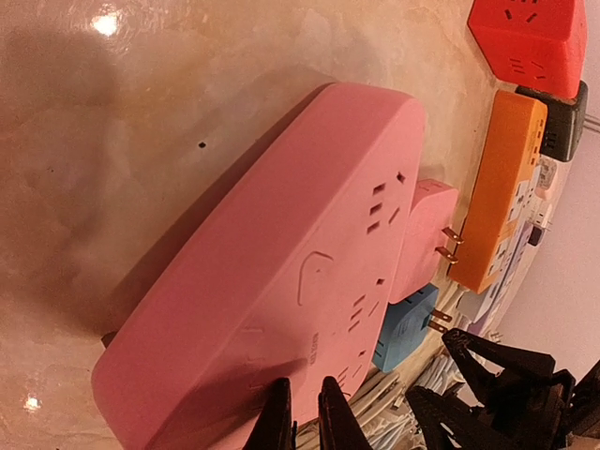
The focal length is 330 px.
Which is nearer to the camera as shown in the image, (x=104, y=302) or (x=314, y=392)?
(x=104, y=302)

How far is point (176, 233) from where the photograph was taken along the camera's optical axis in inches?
3.87

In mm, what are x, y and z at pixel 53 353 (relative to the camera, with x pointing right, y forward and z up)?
(-83, 84, -43)

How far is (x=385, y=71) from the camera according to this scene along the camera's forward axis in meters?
0.123

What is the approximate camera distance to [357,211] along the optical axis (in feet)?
0.280

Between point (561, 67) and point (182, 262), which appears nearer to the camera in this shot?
point (182, 262)

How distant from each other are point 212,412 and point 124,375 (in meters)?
0.023

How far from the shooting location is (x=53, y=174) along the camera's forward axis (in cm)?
6.8

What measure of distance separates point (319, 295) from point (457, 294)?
26.5 centimetres

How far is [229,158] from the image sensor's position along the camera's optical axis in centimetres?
9.9

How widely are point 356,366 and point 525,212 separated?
23.3 cm

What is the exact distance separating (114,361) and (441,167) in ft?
0.597

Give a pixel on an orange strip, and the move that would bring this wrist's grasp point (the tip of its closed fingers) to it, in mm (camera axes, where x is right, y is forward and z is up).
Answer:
[502,207], offset (143, 113, 64)

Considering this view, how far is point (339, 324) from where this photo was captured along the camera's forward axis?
0.105m

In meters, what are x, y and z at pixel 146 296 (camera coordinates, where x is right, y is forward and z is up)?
(-0.039, 0.076, -0.018)

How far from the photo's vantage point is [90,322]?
9.0 cm

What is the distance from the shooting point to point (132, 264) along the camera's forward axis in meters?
0.093

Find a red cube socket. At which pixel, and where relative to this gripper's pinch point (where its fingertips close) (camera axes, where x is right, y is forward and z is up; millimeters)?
[530,42], offset (115, 27, 143)

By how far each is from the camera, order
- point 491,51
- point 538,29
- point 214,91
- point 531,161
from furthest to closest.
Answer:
point 531,161, point 491,51, point 538,29, point 214,91
